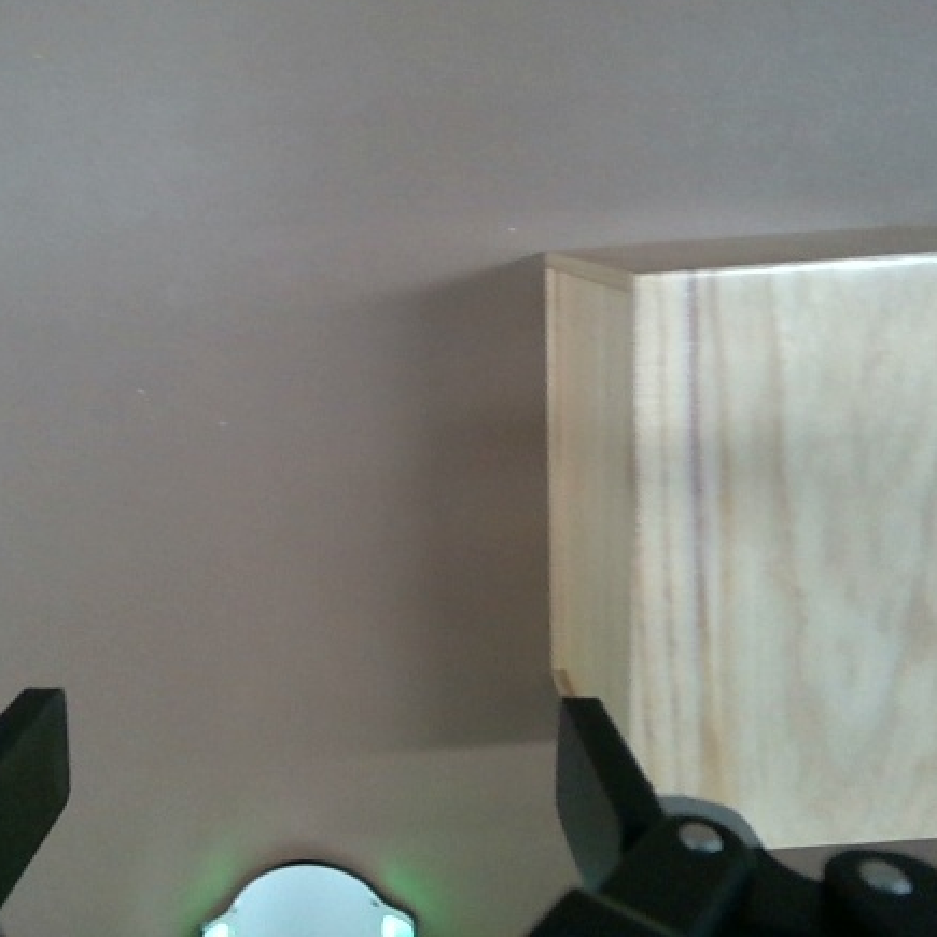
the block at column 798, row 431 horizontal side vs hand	right
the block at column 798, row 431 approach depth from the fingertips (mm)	265
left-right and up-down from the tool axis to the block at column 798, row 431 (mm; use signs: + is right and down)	230, -38
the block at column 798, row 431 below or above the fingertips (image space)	above
